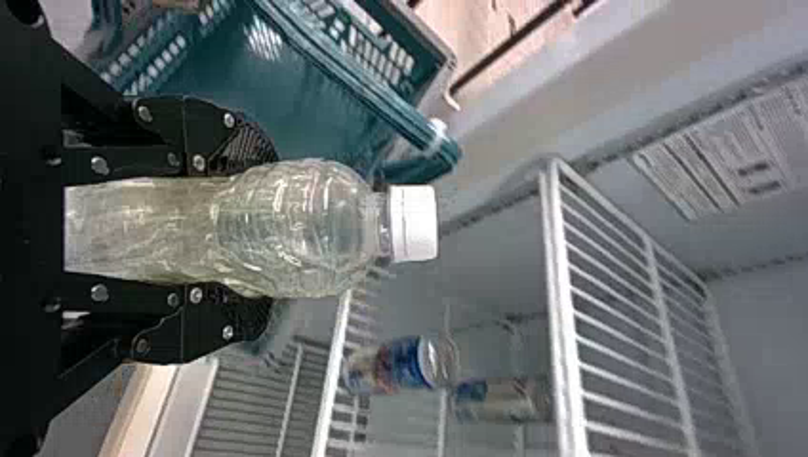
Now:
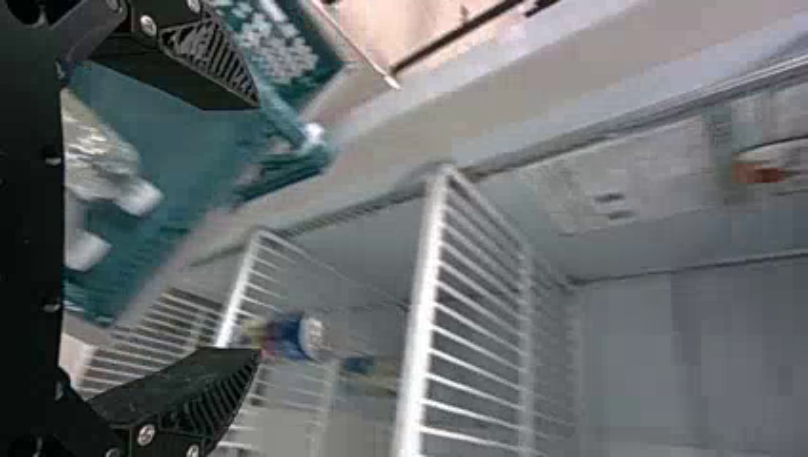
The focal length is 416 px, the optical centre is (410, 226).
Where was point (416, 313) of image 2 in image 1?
[556, 322]
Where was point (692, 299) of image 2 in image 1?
out of view
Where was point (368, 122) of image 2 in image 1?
[464, 129]
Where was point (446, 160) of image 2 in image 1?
[553, 154]
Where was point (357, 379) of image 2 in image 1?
[470, 406]
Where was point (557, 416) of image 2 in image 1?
[718, 432]
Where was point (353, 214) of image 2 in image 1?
[450, 230]
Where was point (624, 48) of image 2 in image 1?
out of view
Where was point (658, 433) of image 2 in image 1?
out of view
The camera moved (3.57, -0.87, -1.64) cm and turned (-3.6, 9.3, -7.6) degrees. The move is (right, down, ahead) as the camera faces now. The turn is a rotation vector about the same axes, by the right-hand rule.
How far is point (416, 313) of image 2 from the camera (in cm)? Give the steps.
In image 1: (556, 322)
Lens distortion: small
Without the rotation = (556, 322) rotated by (3.6, -9.3, 7.6) degrees = (471, 305)
Disparity in x = 471 - 416 = 55 px
Pixels from centre = 471 - 410 = 61 px
Depth = (focal length * move right - pixels from centre * move ahead) / disparity = (416 * 3.57 - 61 * (-1.64)) / 55 = (1485.12 - (-100.04)) / 55 = 1585.16 / 55 = 28.8 cm
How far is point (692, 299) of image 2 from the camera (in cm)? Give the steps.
In image 1: out of view, so can't triangulate
Depth: about 48.6 cm
